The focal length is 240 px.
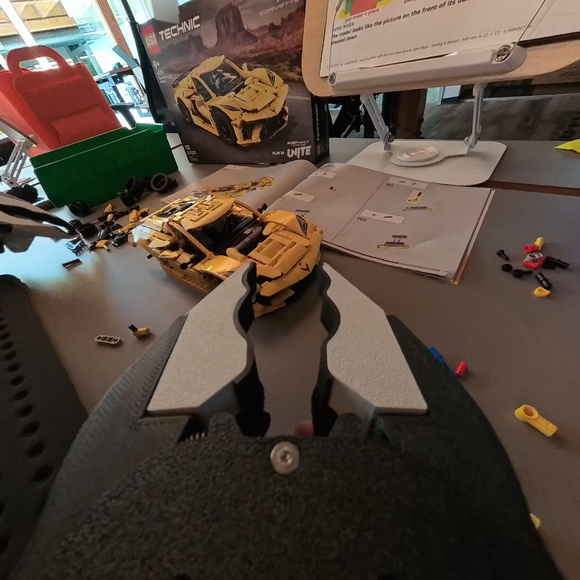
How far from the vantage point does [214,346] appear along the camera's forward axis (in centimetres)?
8.0

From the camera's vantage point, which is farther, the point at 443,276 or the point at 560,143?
the point at 560,143

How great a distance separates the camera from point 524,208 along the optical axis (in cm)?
27.8

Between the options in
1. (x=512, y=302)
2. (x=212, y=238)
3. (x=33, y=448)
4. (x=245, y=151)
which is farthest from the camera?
(x=245, y=151)

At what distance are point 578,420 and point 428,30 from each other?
1.251 ft

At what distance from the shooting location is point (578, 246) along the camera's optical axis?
0.23 metres

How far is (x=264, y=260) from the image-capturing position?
234 mm

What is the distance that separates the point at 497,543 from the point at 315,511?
0.03 m

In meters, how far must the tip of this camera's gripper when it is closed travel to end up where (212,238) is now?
0.18

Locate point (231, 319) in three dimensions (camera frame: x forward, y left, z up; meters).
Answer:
(0.091, 0.022, -0.011)

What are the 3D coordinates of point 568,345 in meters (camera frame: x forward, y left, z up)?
(0.167, -0.192, -0.038)

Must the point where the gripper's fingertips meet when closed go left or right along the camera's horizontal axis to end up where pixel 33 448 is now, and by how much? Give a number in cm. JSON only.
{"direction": "left", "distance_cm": 17.5}

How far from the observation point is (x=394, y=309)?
0.22 metres

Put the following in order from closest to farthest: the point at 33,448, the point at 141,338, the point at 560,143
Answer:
the point at 33,448 → the point at 141,338 → the point at 560,143

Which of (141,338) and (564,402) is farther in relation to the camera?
(141,338)

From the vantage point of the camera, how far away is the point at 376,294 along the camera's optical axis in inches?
9.12

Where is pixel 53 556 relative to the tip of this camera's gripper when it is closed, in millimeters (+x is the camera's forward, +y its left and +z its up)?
(-112, 38, -60)

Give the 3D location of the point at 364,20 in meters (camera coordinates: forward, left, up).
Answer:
(0.303, -0.093, 0.336)

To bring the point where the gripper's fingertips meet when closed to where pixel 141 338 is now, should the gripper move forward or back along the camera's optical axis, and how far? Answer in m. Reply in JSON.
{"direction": "forward", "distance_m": 0.096}

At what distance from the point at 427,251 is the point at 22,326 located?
1.484 ft

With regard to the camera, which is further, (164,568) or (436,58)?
(436,58)

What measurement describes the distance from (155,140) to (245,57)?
0.963 feet

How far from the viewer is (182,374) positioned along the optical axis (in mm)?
71

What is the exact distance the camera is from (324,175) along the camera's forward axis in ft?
1.29

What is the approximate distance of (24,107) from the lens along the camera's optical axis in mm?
795

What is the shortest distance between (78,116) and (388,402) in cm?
132.4

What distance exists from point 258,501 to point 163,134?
0.75 meters
